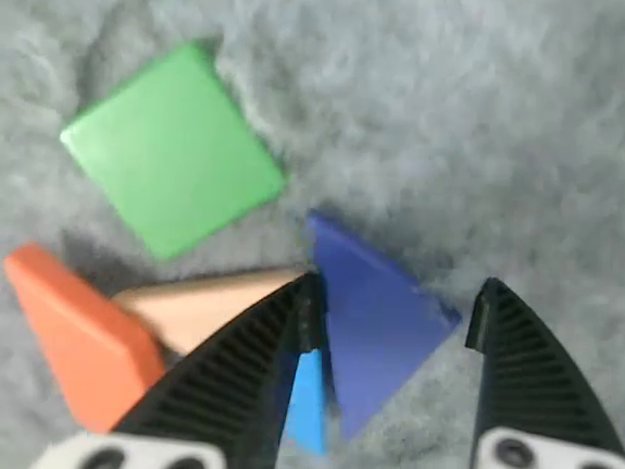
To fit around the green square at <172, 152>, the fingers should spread 3.5cm.
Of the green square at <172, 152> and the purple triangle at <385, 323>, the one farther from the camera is the purple triangle.
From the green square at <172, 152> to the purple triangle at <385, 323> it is 6.5cm.
